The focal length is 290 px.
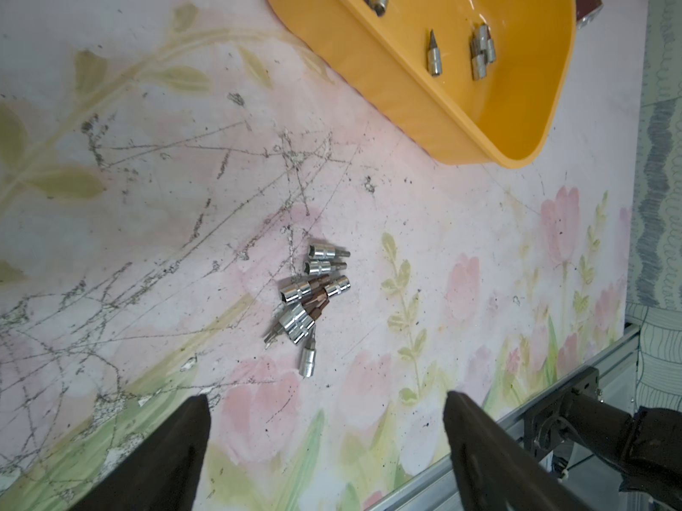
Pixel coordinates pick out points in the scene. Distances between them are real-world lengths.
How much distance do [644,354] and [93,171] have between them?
35.32 inches

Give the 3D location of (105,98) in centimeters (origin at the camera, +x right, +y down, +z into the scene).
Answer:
(-12.0, -7.5, 13.8)

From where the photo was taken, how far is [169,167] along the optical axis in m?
0.156

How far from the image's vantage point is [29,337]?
0.132 m

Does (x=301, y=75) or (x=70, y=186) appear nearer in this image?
(x=70, y=186)

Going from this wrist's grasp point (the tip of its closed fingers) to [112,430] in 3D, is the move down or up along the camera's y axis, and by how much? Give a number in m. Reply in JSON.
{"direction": "down", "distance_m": 0.042}

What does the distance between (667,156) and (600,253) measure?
0.820 ft

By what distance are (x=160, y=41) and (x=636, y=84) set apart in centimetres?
68.4

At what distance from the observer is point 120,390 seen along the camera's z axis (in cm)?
15.4

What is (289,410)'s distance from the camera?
212mm

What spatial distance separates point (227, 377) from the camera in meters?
0.185

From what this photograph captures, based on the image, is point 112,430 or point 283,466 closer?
point 112,430

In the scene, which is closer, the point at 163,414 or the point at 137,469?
the point at 137,469

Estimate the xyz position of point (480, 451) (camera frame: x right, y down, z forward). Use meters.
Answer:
(0.036, 0.048, 0.078)

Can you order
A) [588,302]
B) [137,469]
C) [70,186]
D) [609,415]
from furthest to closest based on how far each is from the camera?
[588,302], [609,415], [70,186], [137,469]

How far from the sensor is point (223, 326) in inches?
7.11

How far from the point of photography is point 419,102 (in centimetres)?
18.3

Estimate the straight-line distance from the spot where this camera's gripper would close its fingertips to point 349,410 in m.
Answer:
0.162

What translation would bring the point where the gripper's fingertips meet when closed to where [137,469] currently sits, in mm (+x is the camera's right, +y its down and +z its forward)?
(-41, -3, -33)

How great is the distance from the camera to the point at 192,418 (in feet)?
0.276

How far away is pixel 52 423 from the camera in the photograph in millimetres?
140

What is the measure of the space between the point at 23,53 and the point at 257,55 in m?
0.111

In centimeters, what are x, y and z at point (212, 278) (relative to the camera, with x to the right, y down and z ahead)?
(-8.0, 1.3, 17.4)

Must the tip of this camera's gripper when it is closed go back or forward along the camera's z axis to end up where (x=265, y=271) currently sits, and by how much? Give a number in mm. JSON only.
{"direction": "forward", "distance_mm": 95}

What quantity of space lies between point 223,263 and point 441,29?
0.257 metres

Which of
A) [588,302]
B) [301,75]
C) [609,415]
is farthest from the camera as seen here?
[588,302]

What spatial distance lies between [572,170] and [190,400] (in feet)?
1.638
